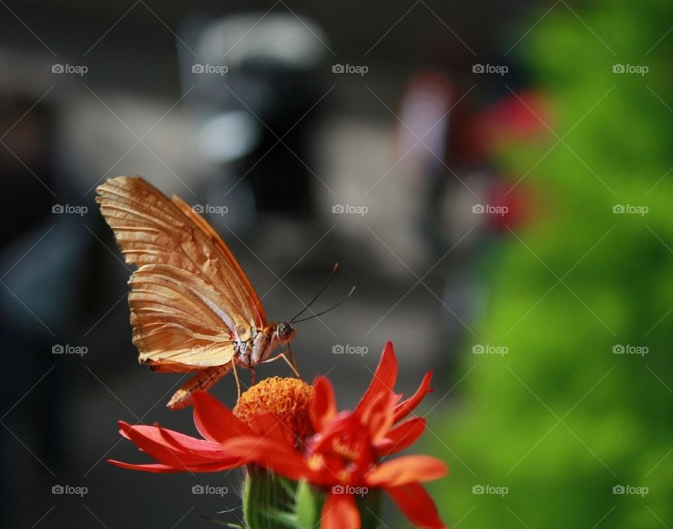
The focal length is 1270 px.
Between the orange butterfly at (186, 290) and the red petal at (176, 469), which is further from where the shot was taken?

The orange butterfly

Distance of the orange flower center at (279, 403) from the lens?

23.0 centimeters

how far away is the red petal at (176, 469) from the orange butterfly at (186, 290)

5.6 centimeters

